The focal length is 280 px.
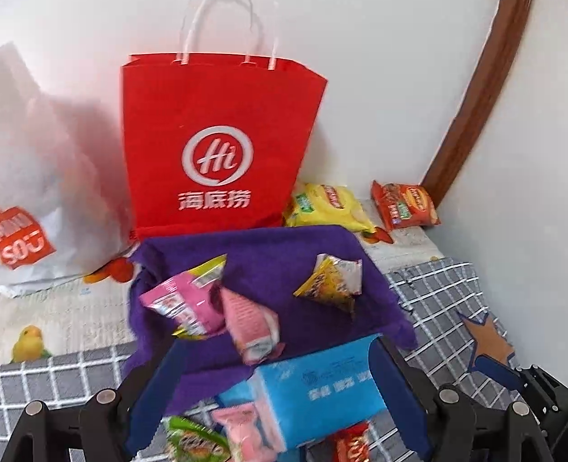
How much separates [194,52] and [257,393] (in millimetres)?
420

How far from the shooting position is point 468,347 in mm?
367

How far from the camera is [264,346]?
10.28 inches

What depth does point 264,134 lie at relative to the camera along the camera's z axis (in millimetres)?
321

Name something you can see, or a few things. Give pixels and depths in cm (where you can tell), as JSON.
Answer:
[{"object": "green pack", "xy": [193, 454], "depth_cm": 16.9}, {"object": "white plastic bag", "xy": [19, 176]}, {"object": "purple towel", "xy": [273, 277], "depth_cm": 39.5}, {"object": "blue tissue box", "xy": [318, 396], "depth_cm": 22.4}, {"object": "yellow triangular pack", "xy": [329, 283], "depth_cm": 34.9}, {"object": "pink pack", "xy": [244, 438], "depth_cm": 19.8}]

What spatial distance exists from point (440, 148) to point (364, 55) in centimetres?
35.9

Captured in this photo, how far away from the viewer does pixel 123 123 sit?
247 mm

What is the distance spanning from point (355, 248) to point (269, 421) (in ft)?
0.999

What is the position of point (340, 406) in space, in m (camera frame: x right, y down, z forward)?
(0.055, 0.163, 0.221)

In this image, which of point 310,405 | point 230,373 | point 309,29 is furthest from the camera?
point 309,29

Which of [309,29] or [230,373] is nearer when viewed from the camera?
[230,373]

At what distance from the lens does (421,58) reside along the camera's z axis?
421 millimetres

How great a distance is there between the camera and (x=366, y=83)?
436 mm

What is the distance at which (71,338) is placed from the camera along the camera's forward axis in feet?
0.817

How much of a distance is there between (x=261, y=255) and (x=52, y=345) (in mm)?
327

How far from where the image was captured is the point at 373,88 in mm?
448

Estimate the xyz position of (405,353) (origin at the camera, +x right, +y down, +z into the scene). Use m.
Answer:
(0.177, 0.169, 0.343)

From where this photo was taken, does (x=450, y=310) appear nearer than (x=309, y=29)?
No
